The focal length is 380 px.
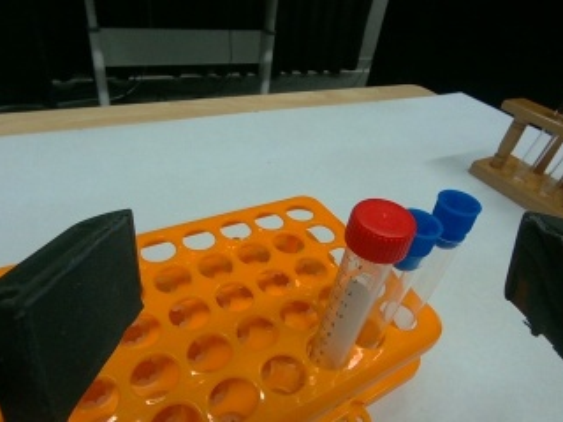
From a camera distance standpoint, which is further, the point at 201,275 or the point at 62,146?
the point at 62,146

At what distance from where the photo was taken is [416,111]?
1.837ft

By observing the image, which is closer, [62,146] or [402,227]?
[402,227]

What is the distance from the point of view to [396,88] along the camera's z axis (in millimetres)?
697

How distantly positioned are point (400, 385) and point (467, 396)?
46 mm

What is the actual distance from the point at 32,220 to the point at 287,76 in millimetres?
2387

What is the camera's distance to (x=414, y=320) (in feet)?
0.596

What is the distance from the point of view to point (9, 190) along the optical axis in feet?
0.972

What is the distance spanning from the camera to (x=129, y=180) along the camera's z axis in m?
0.329

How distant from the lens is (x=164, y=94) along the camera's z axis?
1.990 meters

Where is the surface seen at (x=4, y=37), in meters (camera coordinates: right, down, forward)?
(-1.008, -0.632, 1.396)

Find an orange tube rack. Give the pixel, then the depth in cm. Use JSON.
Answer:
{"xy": [215, 291], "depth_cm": 18.5}

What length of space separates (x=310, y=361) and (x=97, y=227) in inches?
4.51

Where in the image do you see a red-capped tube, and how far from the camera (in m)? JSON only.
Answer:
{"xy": [372, 255], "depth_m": 0.117}

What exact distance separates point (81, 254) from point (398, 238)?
0.084 meters

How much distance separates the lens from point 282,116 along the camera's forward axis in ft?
1.559

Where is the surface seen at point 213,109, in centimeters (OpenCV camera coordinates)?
(-9.0, -13.6, 51.3)

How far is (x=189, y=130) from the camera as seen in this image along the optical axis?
41.4 centimetres

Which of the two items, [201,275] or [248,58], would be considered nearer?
[201,275]
